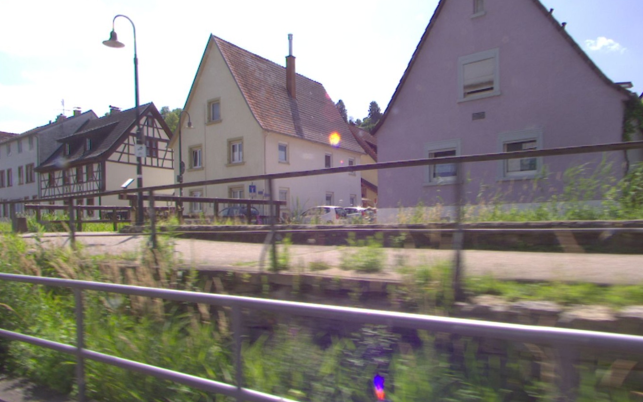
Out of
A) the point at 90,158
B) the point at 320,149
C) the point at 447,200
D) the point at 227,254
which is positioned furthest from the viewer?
the point at 90,158

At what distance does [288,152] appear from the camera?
3005 cm

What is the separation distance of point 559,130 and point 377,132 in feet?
23.4

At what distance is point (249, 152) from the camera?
2863 cm

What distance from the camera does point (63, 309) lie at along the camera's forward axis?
18.7 ft

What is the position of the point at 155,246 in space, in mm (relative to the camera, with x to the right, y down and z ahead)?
(-2083, 565, 6035)

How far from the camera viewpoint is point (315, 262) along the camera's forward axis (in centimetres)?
536

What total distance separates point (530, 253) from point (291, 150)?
2498 cm

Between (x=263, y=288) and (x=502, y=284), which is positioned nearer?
(x=502, y=284)

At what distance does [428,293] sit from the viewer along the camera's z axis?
3.63 metres

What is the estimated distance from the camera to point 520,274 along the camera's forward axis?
3.94 metres

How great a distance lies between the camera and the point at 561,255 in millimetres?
5526

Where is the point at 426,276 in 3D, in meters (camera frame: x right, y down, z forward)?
(0.89, 0.61, 3.90)

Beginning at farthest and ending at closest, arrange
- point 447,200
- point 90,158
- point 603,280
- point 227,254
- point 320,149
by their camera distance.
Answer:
1. point 90,158
2. point 320,149
3. point 447,200
4. point 227,254
5. point 603,280

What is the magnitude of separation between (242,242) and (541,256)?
5784mm

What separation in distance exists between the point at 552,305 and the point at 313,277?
202 centimetres

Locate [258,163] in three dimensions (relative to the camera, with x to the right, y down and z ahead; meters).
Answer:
(-3.67, -2.12, 28.19)

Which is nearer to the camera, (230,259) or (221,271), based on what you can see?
(221,271)

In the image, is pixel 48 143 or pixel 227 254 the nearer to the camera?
pixel 227 254

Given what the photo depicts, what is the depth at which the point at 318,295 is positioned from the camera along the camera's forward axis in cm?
427

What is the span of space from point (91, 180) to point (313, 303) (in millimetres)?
41159

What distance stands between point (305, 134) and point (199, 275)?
87.7 ft

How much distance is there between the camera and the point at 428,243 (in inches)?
273
